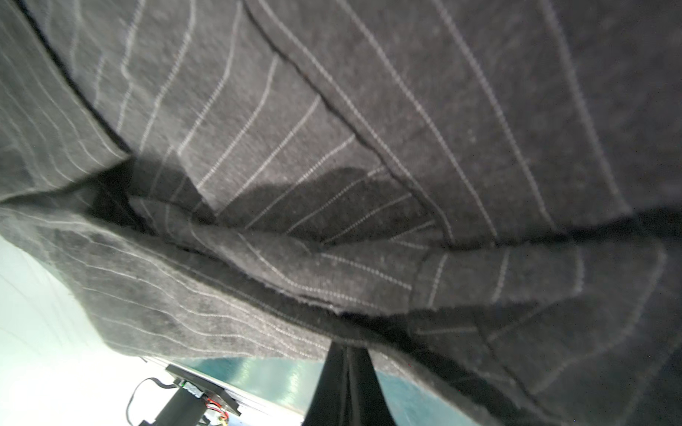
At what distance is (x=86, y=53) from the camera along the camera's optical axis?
6.9 centimetres

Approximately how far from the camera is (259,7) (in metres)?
0.044

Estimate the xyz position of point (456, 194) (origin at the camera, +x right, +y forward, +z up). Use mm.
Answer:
(25, 54, 4)

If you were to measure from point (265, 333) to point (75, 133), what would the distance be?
0.319 ft

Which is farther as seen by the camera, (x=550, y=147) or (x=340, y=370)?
(x=340, y=370)

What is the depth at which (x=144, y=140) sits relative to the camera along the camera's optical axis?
86 millimetres

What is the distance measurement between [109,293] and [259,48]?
135 millimetres

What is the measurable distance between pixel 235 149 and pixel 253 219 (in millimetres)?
25

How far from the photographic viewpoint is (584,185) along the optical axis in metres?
0.045

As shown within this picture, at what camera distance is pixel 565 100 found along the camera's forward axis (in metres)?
0.040

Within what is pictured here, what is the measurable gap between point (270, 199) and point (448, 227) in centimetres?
5.0

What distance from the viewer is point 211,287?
0.086 meters

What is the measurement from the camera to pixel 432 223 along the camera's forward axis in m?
0.064

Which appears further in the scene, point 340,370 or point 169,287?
point 169,287

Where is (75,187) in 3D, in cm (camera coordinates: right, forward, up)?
(-11.4, 10.5, 1.0)

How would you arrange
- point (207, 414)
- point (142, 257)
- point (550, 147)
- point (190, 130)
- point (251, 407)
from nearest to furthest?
point (550, 147) → point (190, 130) → point (142, 257) → point (251, 407) → point (207, 414)

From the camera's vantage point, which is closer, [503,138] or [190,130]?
[503,138]

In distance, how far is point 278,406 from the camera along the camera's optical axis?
311 millimetres

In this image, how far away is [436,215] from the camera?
6.1cm

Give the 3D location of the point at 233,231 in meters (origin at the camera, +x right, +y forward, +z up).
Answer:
(-0.035, 0.082, -0.006)

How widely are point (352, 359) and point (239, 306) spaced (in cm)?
4.4

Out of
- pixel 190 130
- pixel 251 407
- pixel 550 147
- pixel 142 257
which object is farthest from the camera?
pixel 251 407

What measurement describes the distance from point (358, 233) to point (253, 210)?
3.4cm
